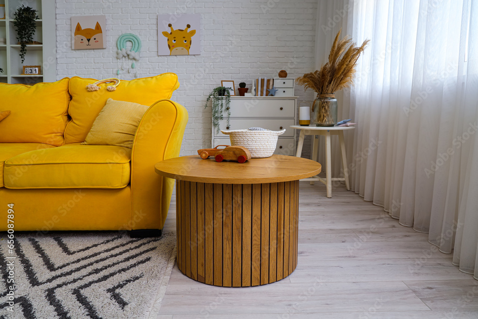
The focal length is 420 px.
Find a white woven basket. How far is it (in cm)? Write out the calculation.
Location: (255, 141)
Edges: (221, 131), (277, 144)
Span in the image = sqrt((277 - 221)^2 + (144 - 131)^2) = 57 px
True span ≈ 27.2 cm
Distance from the camera = focal length * true span / span in the image = 420 * 27.2 / 57 = 200.4 cm
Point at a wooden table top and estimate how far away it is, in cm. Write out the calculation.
Location: (237, 169)
Edges: (154, 169), (320, 168)
Span in the image = sqrt((320 - 154)^2 + (169 - 168)^2) = 166 px
True span ≈ 67.6 cm
Distance from the camera = focal length * true span / span in the image = 420 * 67.6 / 166 = 171.0 cm
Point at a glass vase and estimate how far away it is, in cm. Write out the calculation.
Location: (325, 110)
Edges: (323, 126), (326, 94)
Span in the image = sqrt((326 - 323)^2 + (126 - 94)^2) = 32 px
True span ≈ 23.9 cm
Distance from the camera = focal length * true span / span in the image = 420 * 23.9 / 32 = 313.7 cm
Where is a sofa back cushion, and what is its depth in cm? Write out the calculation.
Location: (99, 99)
Edges: (69, 114), (176, 77)
Span in the image = sqrt((176 - 69)^2 + (114 - 77)^2) = 113 px
True span ≈ 72.4 cm
Distance from the camera = focal length * true span / span in the image = 420 * 72.4 / 113 = 269.1 cm
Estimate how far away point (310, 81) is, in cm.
321.8
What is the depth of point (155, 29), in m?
4.524
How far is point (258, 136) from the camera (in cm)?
199.0
